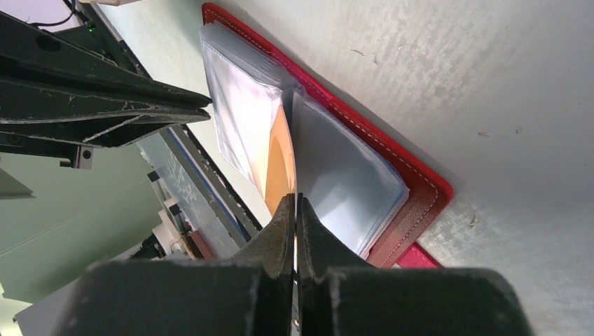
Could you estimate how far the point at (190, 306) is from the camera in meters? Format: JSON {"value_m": 0.030}
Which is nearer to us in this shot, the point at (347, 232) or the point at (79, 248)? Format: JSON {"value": "point at (347, 232)"}
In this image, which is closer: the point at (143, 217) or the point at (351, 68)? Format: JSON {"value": "point at (351, 68)"}
